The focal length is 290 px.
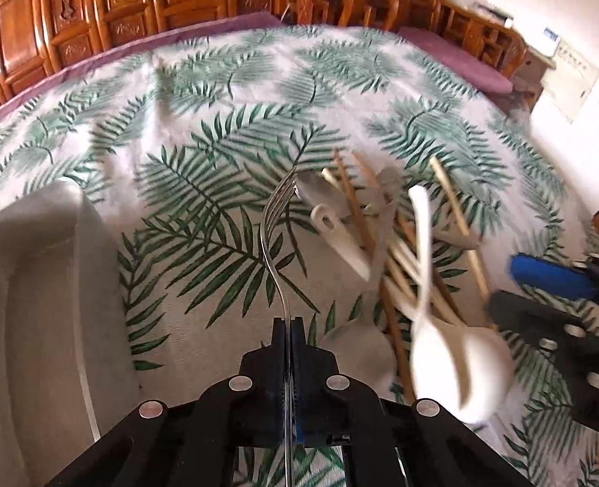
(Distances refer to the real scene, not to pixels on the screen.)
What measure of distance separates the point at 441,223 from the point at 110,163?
28.3cm

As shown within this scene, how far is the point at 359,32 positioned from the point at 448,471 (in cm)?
64.9

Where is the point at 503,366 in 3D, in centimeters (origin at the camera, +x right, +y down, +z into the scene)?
(11.4, 6.6, 11.9)

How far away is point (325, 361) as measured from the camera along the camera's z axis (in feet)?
0.296

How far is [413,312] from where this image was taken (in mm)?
155

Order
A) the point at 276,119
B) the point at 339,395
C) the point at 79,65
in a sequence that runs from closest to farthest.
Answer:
the point at 339,395
the point at 276,119
the point at 79,65

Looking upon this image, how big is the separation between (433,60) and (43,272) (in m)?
0.652

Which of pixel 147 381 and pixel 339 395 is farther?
pixel 147 381

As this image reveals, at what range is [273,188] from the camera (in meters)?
0.203

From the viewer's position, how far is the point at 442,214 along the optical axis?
0.680ft

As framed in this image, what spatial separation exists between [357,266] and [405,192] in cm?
8.4

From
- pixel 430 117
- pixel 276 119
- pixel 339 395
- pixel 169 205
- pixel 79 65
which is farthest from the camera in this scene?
pixel 79 65

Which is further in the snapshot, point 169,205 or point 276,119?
point 276,119

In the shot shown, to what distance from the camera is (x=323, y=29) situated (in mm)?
444

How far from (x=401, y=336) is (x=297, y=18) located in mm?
980

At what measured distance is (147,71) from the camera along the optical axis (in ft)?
1.027

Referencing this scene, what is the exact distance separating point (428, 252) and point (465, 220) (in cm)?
7.8

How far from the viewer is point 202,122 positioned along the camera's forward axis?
0.797 ft

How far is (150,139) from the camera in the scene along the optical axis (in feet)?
0.745

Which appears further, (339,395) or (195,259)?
(195,259)

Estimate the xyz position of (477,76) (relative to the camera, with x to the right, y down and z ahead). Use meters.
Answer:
(0.609, -0.573, 0.720)

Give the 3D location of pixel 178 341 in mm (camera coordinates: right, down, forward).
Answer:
(-65, 53, 140)

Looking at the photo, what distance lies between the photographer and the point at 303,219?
0.627ft
